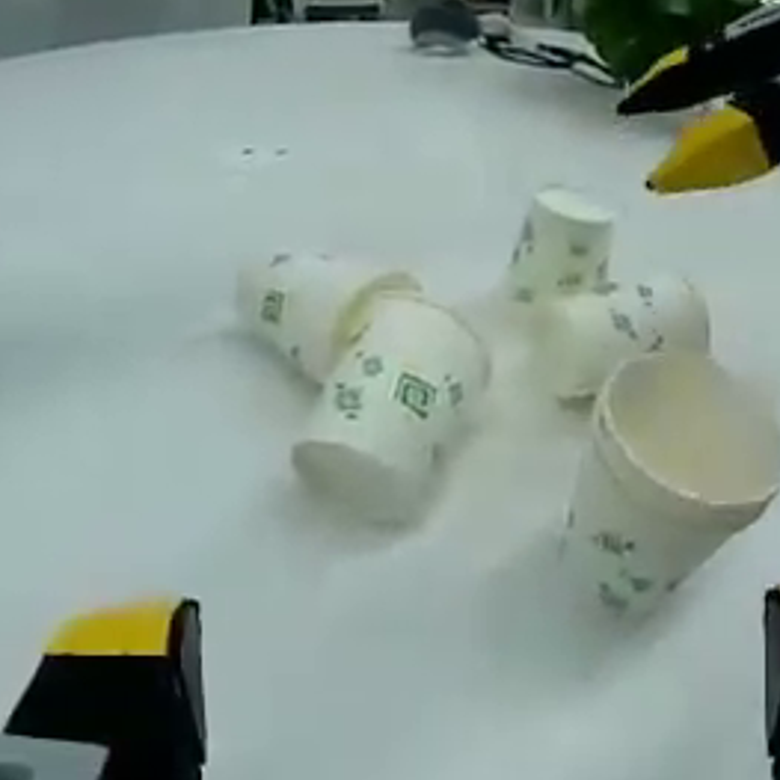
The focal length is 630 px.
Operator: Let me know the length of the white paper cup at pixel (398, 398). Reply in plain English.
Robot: It measures roughly 9.9 centimeters.
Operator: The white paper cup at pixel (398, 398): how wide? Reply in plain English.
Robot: I'd say 5.8 centimeters.
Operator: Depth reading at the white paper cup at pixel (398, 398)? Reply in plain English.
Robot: About 25.5 centimeters from the camera.
